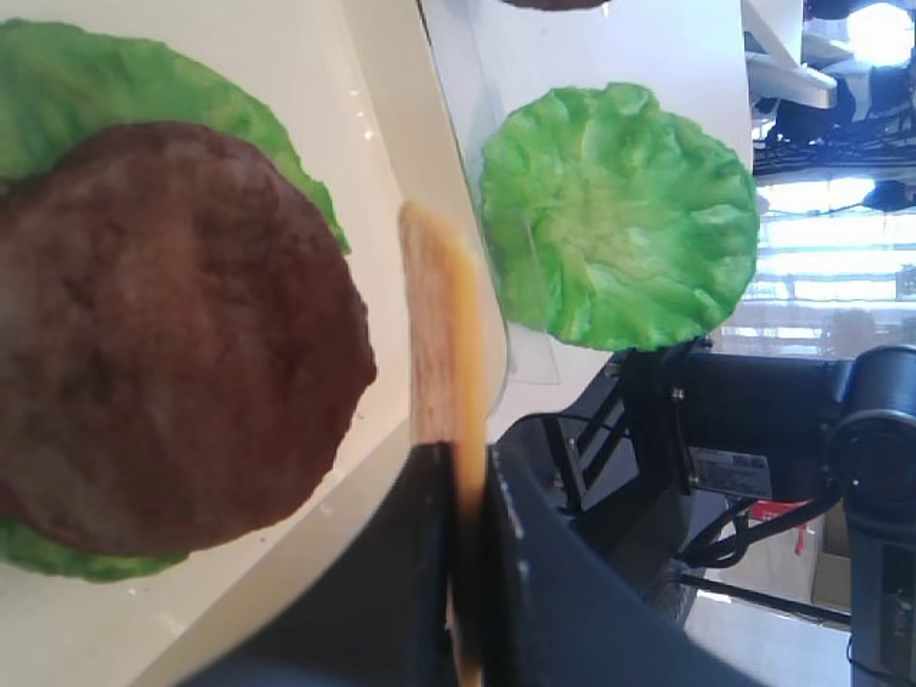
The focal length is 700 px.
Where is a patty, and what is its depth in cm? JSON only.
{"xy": [159, 328], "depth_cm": 14.2}
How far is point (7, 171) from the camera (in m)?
0.137
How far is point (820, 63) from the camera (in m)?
1.352
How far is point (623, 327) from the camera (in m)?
0.310
